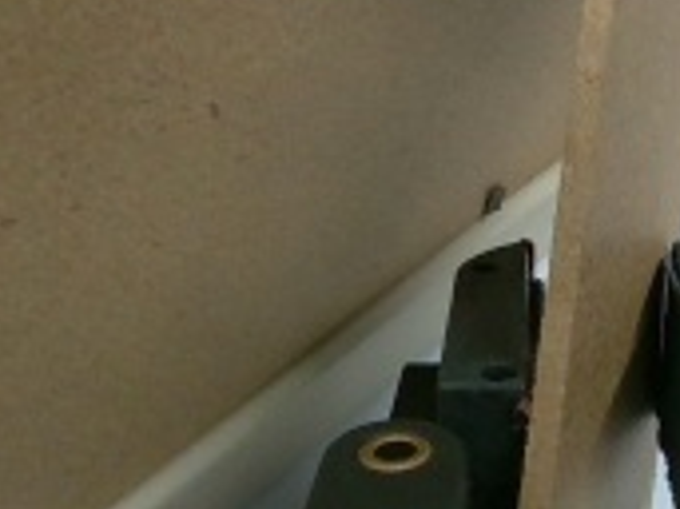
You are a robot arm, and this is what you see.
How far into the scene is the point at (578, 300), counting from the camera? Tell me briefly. Approximately 68 millimetres.
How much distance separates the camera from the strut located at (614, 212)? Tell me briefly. About 75 millimetres.
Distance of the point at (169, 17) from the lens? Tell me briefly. I'd estimate 112 millimetres.
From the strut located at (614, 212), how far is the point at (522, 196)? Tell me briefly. ~120 millimetres
